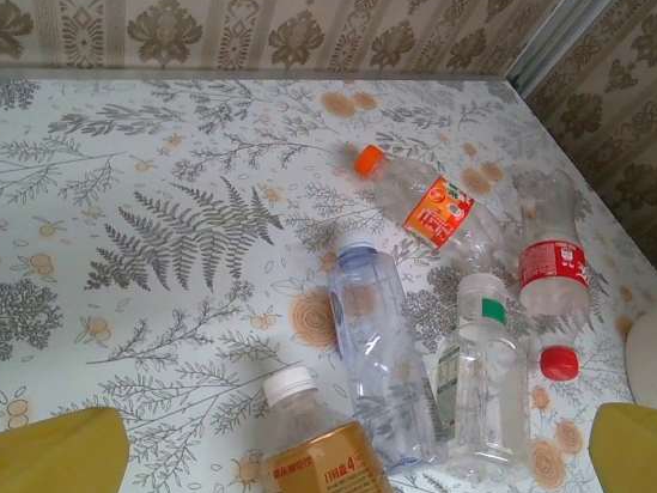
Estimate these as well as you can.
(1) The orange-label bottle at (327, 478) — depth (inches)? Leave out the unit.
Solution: 9.5
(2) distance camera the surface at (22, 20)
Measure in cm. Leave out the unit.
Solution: 39.1
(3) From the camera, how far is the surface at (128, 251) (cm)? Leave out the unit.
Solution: 34.1
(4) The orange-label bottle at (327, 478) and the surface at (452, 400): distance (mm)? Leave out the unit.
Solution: 122
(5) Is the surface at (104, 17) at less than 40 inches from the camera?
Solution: Yes.
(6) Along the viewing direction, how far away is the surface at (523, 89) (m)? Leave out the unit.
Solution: 0.762
